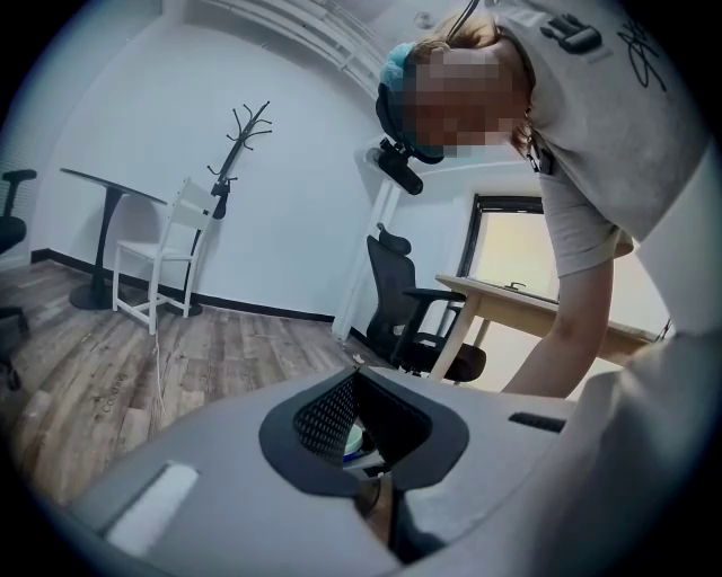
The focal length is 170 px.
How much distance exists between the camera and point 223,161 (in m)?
0.990

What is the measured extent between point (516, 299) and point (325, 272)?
5.619 ft

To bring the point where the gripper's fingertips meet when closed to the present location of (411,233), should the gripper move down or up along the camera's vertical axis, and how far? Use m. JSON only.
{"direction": "up", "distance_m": 0.546}

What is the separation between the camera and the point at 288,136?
4.125 feet

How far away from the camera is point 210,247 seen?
114.6 cm

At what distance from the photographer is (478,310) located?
18.14 inches

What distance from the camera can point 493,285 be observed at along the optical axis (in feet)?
4.019

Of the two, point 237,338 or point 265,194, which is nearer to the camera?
point 237,338

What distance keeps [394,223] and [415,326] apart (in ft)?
4.762

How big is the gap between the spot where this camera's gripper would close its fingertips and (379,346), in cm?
80.5

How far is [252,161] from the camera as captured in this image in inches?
45.46

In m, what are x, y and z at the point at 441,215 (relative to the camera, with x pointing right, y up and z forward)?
(0.747, 0.611, 1.379)

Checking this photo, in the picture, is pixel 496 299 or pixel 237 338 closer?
pixel 496 299

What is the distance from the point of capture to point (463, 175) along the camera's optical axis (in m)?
1.273

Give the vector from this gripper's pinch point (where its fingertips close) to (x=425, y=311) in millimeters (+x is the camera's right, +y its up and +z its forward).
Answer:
(244, -50, 495)

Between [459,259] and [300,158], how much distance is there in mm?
1778

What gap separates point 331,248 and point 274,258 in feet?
2.010

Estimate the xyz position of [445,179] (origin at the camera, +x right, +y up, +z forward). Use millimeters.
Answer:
(848, 1020, 1411)

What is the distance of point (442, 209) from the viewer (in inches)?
54.41

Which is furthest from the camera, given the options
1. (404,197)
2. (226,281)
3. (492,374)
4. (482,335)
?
(404,197)

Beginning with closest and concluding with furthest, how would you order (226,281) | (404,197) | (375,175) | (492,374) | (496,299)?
1. (496,299)
2. (492,374)
3. (226,281)
4. (404,197)
5. (375,175)

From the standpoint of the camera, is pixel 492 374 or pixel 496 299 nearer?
pixel 496 299

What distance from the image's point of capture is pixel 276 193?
136.9cm

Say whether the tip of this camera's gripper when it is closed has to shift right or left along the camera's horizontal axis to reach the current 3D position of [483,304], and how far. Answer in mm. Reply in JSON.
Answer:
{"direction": "right", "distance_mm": 374}

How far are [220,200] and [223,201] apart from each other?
28 mm

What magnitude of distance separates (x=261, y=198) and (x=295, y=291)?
0.948 metres

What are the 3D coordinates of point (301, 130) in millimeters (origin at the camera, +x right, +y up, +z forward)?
(-556, 1526, 1302)
